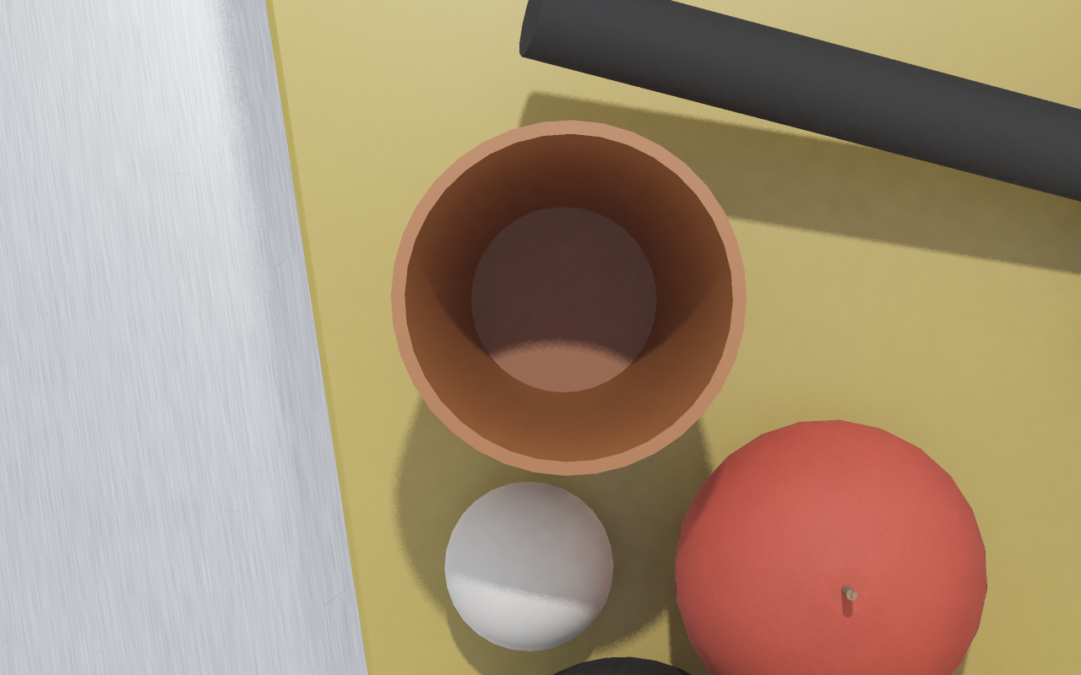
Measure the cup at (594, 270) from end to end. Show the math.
True size ≈ 7.7 cm
Opposite edges: (443, 422), (693, 172)
Size in the image = √((693 − 443)² + (422 − 172)²) = 354 px
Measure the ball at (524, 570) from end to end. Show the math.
True size ≈ 4.2 cm
Opposite edges: (470, 625), (588, 507)
Size in the image = √((588 − 470)² + (625 − 507)²) = 167 px
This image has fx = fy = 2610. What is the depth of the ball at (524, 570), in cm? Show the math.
Depth = focal length × true size ÷ size in the image = 2610 × 4.2 ÷ 167 = 65.6 cm
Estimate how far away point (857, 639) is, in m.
0.613
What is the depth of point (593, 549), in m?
0.648
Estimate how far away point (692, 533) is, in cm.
63.5
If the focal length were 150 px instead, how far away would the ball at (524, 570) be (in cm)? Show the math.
Depth = focal length × true size ÷ size in the image = 150 × 4.2 ÷ 167 = 3.8 cm
